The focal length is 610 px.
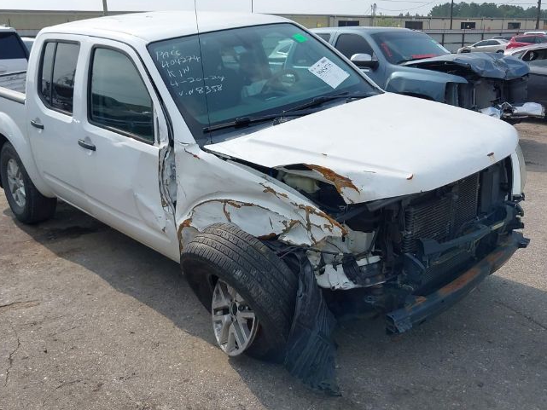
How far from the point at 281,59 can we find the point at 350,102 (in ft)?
2.05

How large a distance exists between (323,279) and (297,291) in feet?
0.50

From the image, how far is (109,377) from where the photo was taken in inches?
140

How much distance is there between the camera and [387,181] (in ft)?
9.55

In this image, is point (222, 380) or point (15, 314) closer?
point (222, 380)

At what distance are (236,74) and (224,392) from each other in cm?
209

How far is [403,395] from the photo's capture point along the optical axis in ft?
10.8

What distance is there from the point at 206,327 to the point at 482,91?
5.92 meters

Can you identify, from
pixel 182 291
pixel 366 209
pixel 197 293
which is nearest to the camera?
pixel 366 209

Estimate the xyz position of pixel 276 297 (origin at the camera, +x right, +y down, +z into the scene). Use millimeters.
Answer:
(13, 477, 3134)

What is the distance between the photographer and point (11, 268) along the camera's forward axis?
5.18 meters

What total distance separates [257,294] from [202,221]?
732 mm

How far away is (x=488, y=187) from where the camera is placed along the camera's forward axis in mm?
3830

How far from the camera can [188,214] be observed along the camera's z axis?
3744 mm

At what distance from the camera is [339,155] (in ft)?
10.4

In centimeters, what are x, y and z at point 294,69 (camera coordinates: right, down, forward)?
(15, -99, 445)

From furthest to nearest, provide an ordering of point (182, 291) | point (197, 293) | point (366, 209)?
point (182, 291) → point (197, 293) → point (366, 209)

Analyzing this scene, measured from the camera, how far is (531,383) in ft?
11.1

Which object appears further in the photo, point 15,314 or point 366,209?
point 15,314

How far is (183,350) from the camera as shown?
3.80 metres

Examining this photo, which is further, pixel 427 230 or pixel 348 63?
pixel 348 63

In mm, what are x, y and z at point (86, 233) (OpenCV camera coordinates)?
(-1852, 287, 5950)

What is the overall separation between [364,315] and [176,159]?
58.3 inches
